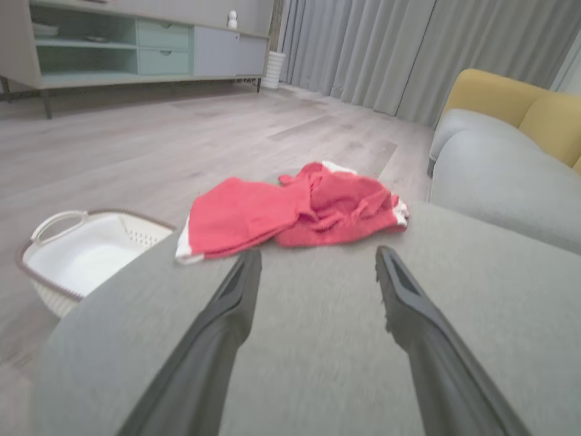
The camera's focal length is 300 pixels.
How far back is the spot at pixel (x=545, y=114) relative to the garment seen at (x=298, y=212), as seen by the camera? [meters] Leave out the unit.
1.57
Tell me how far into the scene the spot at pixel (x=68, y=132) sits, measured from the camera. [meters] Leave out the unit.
1.45
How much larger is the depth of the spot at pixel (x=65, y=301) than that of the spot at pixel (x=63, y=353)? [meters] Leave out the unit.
0.28
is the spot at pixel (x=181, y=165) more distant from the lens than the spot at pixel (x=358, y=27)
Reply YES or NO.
NO.
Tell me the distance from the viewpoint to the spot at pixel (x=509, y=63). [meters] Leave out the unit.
2.96
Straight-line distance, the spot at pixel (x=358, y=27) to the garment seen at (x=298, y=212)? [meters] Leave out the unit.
3.89
